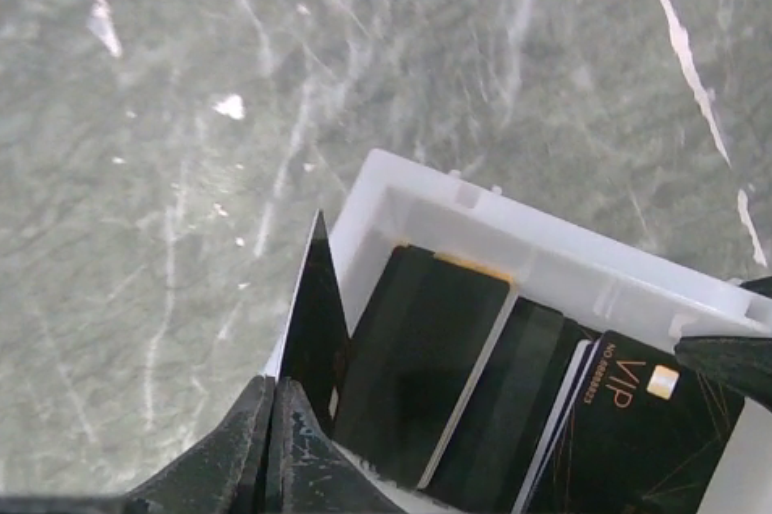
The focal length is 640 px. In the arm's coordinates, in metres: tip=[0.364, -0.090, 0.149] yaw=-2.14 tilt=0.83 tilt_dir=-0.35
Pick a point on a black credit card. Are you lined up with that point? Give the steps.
Black credit card: at (432, 320)
Spot straight below the gripper: (376, 347)
Error right in the image ≈ 0.022 m
Error up in the image ≈ 0.010 m
Image right, in the arm's axes = (cos(yaw), sin(yaw)) = (cos(-2.14), sin(-2.14)) = (-0.539, -0.842)
Image up, in the arm's axes = (-sin(yaw), cos(yaw)) = (0.842, -0.539)
Move = error right × image right + error up × image up = 0.022 × (-0.539, -0.842) + 0.010 × (0.842, -0.539) = (-0.003, -0.024) m
New position = tip + move = (0.364, -0.090) + (-0.003, -0.024) = (0.361, -0.114) m
Length of the move = √((-0.003)² + (-0.024)²) = 0.024 m
Lined up (within 0.02 m)? 0.024 ≥ 0.02, so no
